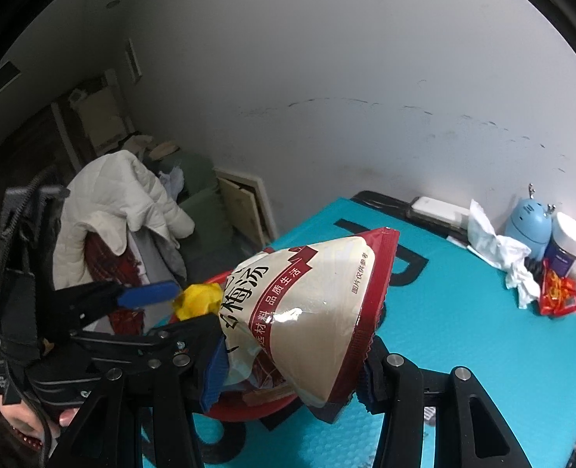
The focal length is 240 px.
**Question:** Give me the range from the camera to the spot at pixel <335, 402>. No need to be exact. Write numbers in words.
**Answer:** seven centimetres

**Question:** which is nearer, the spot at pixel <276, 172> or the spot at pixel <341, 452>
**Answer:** the spot at pixel <341, 452>

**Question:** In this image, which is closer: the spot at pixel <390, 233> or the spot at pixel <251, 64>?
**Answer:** the spot at pixel <390, 233>

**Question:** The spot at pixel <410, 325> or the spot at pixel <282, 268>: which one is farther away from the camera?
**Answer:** the spot at pixel <410, 325>

